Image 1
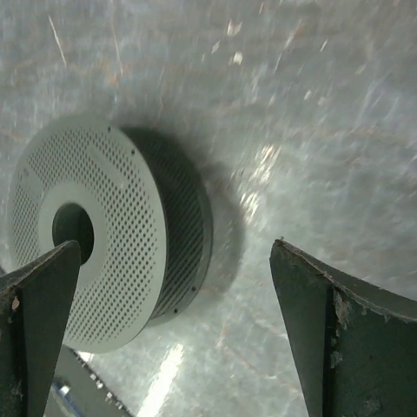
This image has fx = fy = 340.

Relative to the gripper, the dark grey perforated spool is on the left.
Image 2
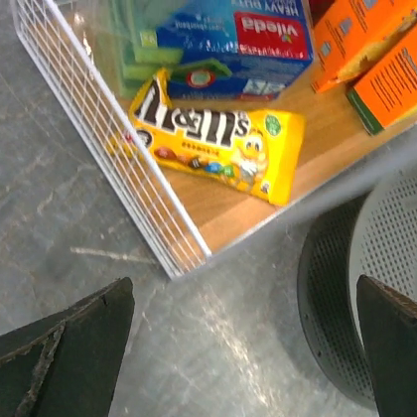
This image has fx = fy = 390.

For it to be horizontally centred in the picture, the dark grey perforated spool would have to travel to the left.
